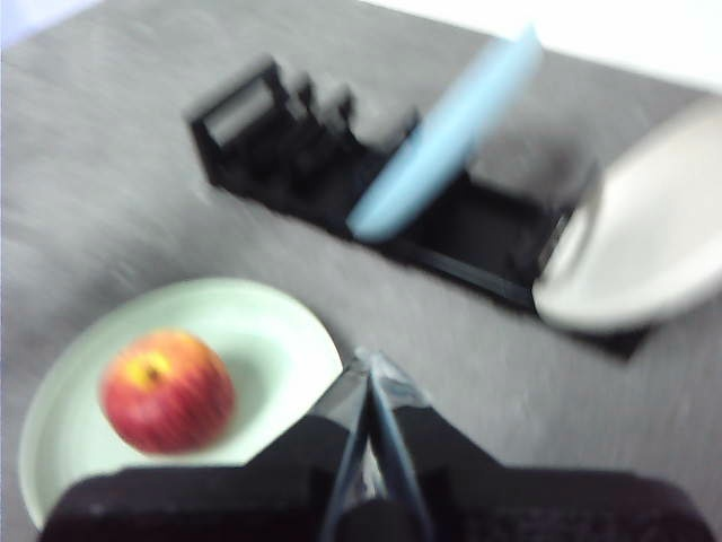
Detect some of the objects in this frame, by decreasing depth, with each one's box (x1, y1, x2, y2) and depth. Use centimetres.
black dish rack: [188, 58, 645, 356], 47.4 cm
light green plate: [19, 279, 341, 528], 37.2 cm
red apple: [100, 330, 235, 453], 28.9 cm
white plate: [534, 98, 722, 334], 25.5 cm

